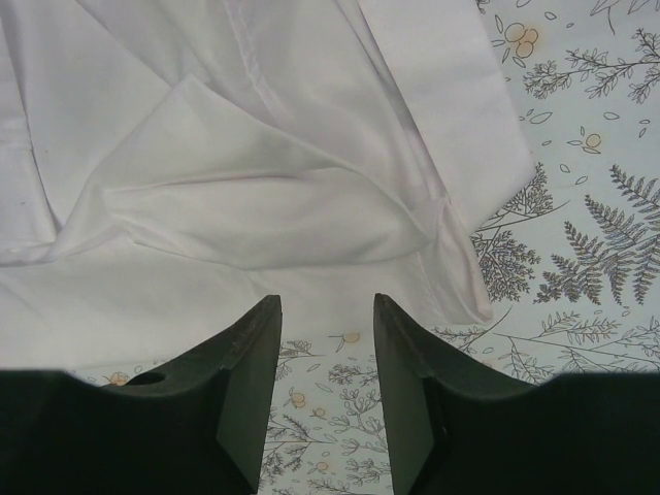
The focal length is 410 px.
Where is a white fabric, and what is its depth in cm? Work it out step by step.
Location: (230, 149)
Endpoints: (43, 183), (521, 183)
Size in the image = 521 − 43 = 478 px
Physical size ≈ 28.3 cm
Depth = focal length × physical size ÷ size in the image = 410 × 28.3 ÷ 478 = 24.3 cm
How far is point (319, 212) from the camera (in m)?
0.232
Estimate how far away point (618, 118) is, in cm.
21.2
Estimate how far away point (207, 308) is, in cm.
26.9
